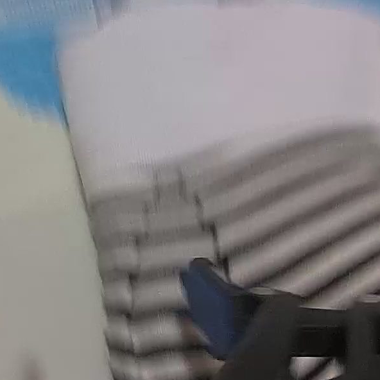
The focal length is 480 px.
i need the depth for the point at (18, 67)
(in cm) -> About 36.9 cm.
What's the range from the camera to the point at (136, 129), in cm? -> Roughly 23.3 cm from the viewpoint.
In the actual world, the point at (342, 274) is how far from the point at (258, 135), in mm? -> About 79 mm apart.
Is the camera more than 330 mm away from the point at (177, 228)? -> no
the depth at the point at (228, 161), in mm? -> It's roughly 222 mm from the lens.
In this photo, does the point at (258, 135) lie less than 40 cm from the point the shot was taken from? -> yes
